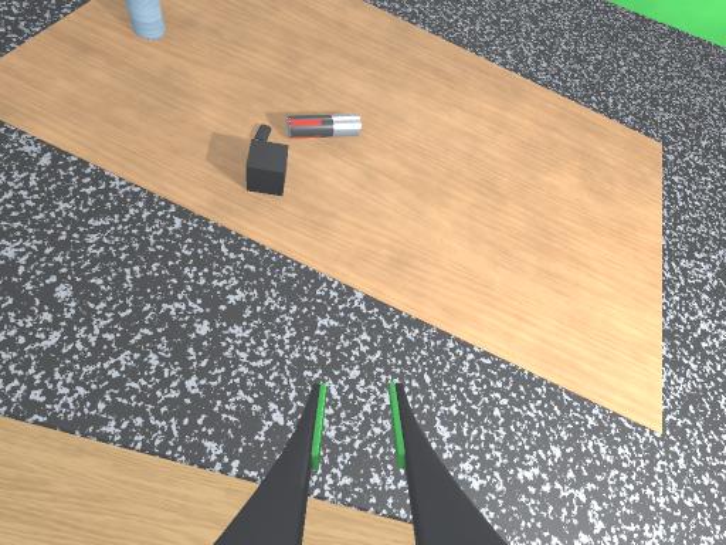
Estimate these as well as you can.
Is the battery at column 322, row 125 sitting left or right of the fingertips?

left

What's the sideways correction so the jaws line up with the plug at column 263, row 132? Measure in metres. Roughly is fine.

0.09 to the left

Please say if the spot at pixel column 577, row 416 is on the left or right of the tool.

right

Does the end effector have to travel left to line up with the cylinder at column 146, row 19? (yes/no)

Yes.

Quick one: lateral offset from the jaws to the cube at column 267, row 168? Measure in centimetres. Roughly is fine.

7 to the left

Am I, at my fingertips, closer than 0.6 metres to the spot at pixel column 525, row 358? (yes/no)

Yes.

